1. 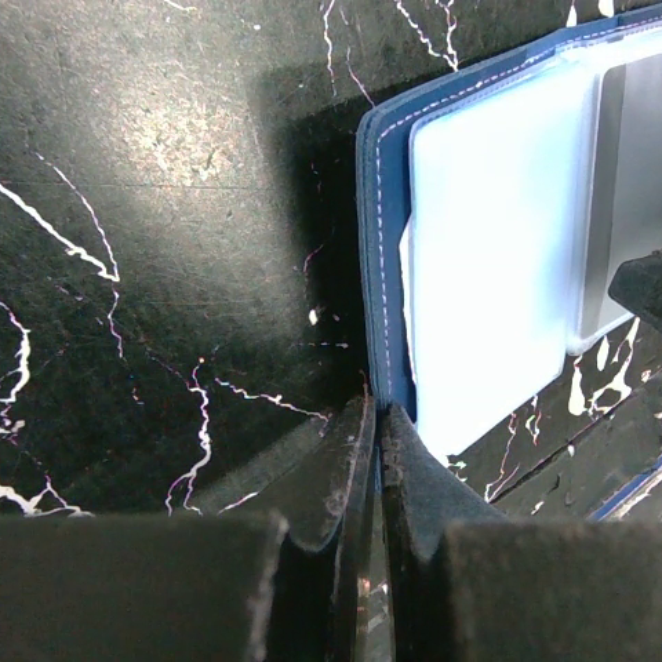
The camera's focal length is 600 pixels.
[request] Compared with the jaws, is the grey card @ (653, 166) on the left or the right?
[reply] Right
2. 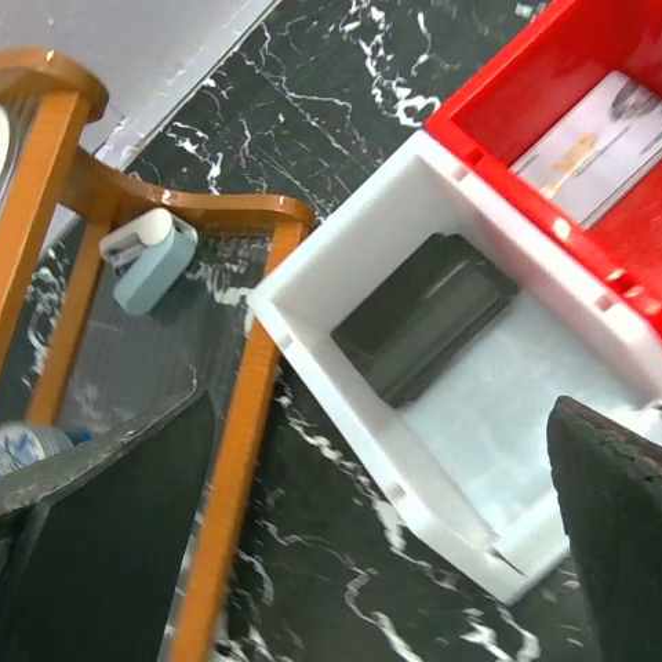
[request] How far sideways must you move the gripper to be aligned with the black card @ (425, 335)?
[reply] Right 24 millimetres
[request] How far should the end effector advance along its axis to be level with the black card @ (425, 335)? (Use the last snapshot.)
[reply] ~127 millimetres
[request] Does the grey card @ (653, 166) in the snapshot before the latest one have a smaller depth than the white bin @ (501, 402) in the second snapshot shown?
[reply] Yes
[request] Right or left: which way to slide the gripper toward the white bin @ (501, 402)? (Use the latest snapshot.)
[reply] Right
